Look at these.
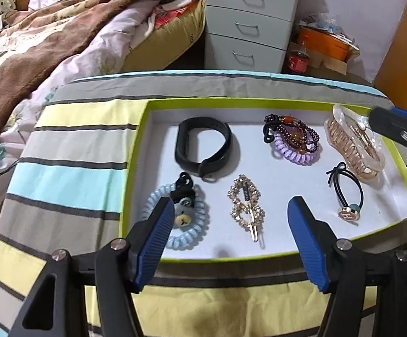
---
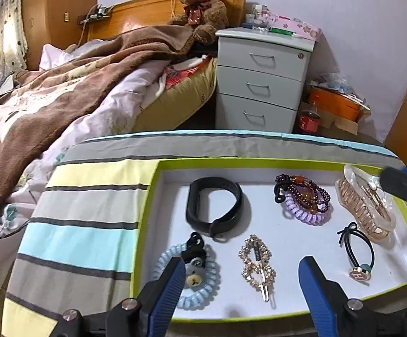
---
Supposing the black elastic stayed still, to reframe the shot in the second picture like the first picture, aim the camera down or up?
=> Down
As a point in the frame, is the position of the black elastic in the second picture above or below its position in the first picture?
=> Below
